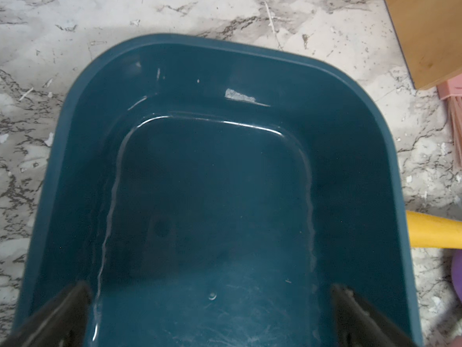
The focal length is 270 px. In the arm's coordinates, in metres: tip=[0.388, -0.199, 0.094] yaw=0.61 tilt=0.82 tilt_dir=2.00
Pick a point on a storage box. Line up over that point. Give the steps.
Storage box: pixel (195, 71)
Spot straight below the gripper: (185, 276)
Error right in the image ≈ -0.002 m
Error up in the image ≈ 0.102 m
Image right, in the arm's axes = (cos(yaw), sin(yaw)) = (cos(0.61), sin(0.61)) = (0.820, 0.573)
Image up, in the arm's axes = (-sin(yaw), cos(yaw)) = (-0.573, 0.820)
Move = error right * image right + error up * image up = -0.002 * (0.820, 0.573) + 0.102 * (-0.573, 0.820) = (-0.060, 0.082) m
New position = tip + move = (0.388, -0.199) + (-0.060, 0.082) = (0.328, -0.117) m
Distance to move = sqrt((-0.060)^2 + 0.082^2) = 0.102 m
Lined up already (within 0.02 m)? 0.102 >= 0.02, so no
